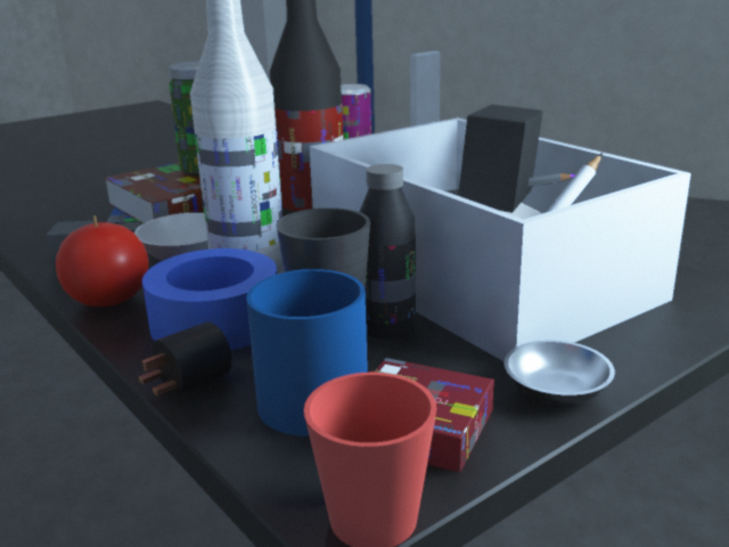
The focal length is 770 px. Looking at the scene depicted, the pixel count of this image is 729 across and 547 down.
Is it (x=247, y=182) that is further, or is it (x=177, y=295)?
(x=247, y=182)

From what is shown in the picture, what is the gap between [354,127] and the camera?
100.6 centimetres

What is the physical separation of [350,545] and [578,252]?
0.298 meters

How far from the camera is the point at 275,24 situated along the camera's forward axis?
2.562m

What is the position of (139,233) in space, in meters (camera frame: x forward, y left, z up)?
(0.824, 0.242, 0.043)

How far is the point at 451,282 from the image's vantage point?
0.641 metres

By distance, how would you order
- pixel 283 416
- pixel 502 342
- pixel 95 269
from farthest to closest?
1. pixel 95 269
2. pixel 502 342
3. pixel 283 416

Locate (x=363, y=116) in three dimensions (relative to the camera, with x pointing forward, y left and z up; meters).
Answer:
(1.006, 0.001, 0.206)

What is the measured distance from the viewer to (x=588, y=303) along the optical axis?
63.0 cm

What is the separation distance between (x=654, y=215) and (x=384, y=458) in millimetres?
374

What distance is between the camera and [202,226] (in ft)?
2.845

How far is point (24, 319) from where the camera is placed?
246.0 cm

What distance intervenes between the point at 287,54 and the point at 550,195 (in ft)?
1.005

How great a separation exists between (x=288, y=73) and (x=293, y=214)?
0.759 ft

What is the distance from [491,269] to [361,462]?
0.248 meters

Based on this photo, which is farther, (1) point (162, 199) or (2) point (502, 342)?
(1) point (162, 199)

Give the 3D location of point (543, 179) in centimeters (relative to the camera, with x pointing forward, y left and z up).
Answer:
(71.3, -16.7, 8.7)

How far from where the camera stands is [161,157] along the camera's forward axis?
1231 mm

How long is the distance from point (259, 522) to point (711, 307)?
457mm

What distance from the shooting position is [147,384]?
1.949ft

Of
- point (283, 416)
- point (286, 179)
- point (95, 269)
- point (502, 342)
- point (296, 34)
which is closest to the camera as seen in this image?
point (283, 416)

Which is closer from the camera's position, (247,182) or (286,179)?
(247,182)

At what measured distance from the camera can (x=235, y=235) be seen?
0.731 m
